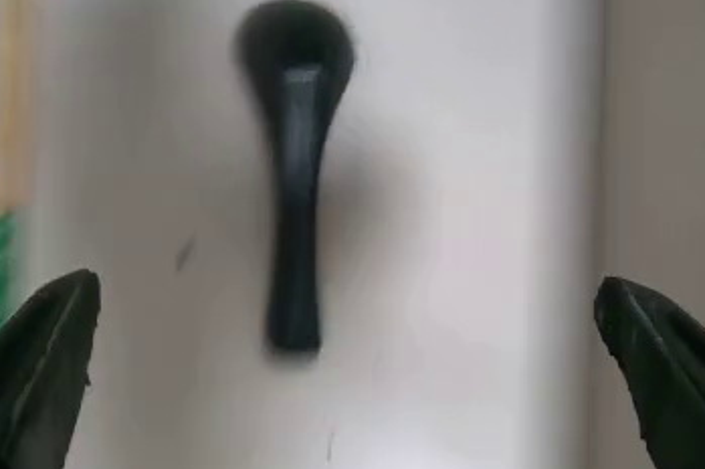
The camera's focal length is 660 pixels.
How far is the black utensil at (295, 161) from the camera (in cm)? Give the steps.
Actual size ≈ 14.8 cm
Endpoints: (295, 1), (295, 352)
Apparent size = 352 − 1 = 351 px
Depth = focal length × actual size / apparent size = 660 × 14.8 / 351 = 27.8 cm
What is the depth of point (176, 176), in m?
0.273
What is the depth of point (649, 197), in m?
0.245
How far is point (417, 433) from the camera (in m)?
0.273
